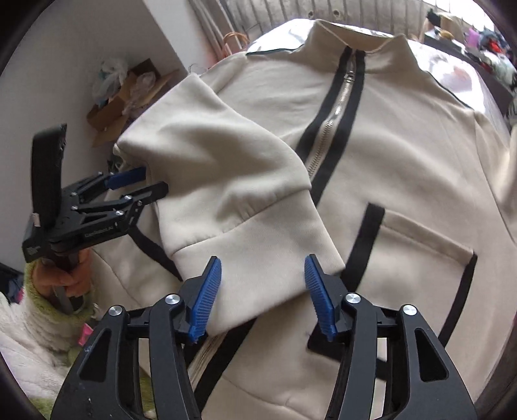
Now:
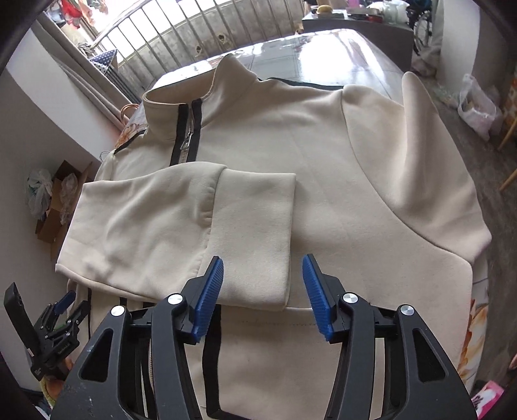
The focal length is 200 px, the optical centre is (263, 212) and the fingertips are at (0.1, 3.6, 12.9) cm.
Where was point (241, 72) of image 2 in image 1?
[409, 54]
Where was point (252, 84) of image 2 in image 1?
[414, 67]
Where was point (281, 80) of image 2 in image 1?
[433, 78]
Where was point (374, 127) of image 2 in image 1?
[490, 148]
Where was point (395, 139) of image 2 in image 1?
[500, 163]
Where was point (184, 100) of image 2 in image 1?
[352, 44]
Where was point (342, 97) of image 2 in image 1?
[474, 116]
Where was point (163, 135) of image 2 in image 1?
[323, 60]
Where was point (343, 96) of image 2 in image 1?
[475, 116]
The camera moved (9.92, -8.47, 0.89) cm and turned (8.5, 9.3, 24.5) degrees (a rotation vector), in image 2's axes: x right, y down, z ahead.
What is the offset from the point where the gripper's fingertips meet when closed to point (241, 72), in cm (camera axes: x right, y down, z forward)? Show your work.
In image 1: (409, 54)
Lens distortion: too large to triangulate
Depth by eye ≈ 20.4 cm
Right of the camera ≈ -2.8 cm
Down from the camera ≈ -17.6 cm
Offset = (right, down, depth) - fingertips = (-2.8, -17.6, 20.4) - (0.1, 3.6, 12.9) = (-2.9, -21.2, 7.5) cm
Between the fingers? no
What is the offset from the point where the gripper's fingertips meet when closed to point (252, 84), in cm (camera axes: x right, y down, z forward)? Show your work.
In image 1: (414, 67)
Lens distortion: too large to triangulate
Depth by eye ≈ 21.1 cm
Right of the camera ≈ -1.4 cm
Down from the camera ≈ -16.0 cm
Offset = (right, down, depth) - fingertips = (-1.4, -16.0, 21.1) - (0.1, 3.6, 12.9) = (-1.5, -19.6, 8.2) cm
Between the fingers? no
